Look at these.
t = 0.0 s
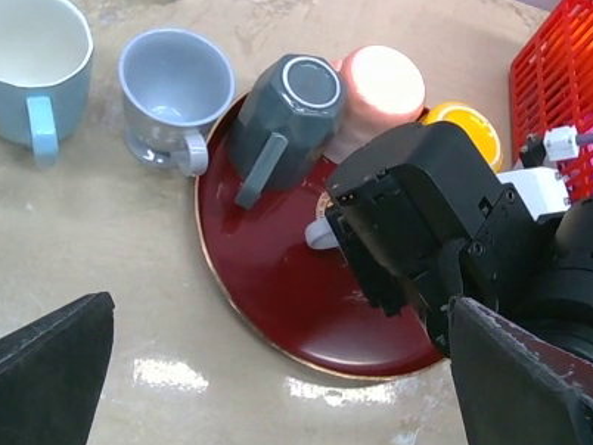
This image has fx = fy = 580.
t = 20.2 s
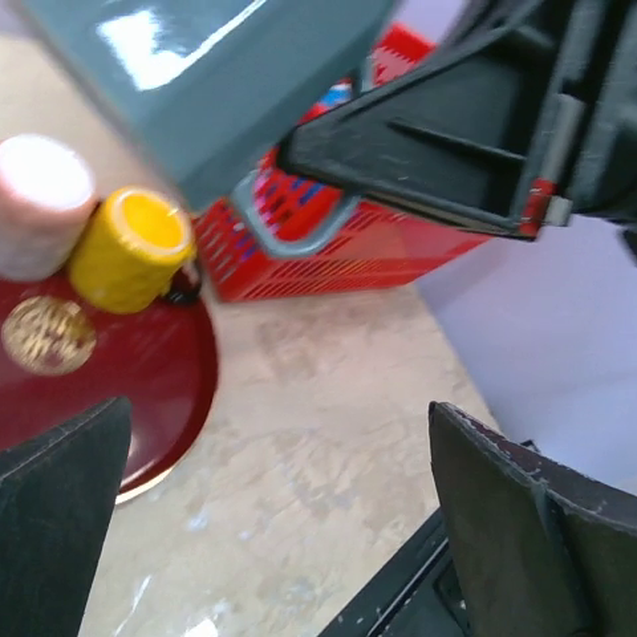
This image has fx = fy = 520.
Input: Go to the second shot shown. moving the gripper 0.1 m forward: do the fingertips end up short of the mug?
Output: yes
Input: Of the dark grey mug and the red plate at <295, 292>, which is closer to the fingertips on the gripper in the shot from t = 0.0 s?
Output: the dark grey mug
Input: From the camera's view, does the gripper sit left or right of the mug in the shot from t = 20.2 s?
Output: right
